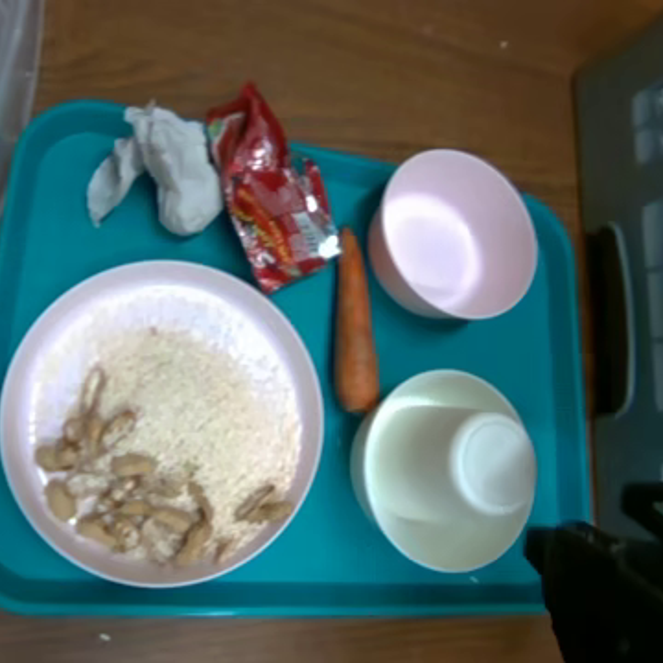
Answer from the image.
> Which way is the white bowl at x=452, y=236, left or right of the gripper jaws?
right
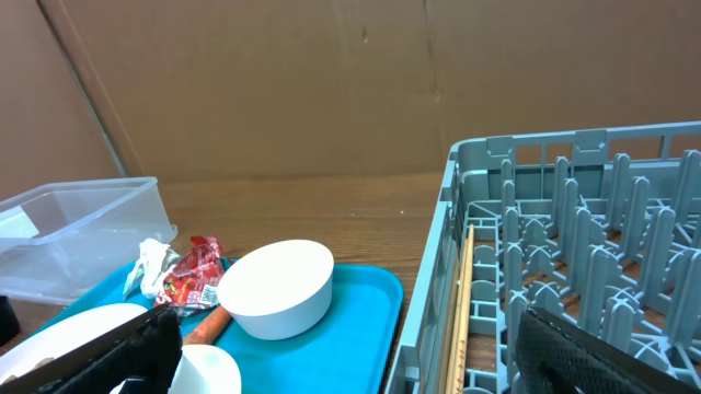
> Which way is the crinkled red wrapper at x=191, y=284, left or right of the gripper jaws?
left
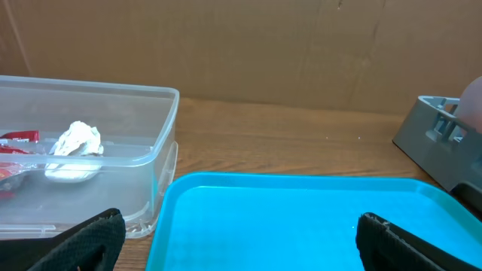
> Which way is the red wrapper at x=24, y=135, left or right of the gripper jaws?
left
